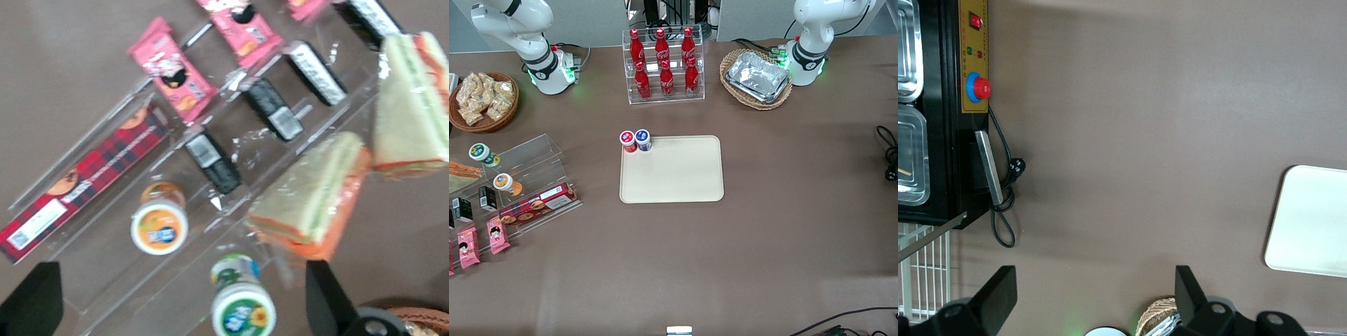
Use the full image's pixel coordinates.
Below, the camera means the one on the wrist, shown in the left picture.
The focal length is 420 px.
In the real world, how wide is the sandwich near 312,191?
[A] 11.9 cm
[B] 7.8 cm
B
Estimate depth: the sandwich near 312,191.
[A] 37.1 cm
[B] 15.3 cm
[C] 9.8 cm
[D] 23.8 cm
A
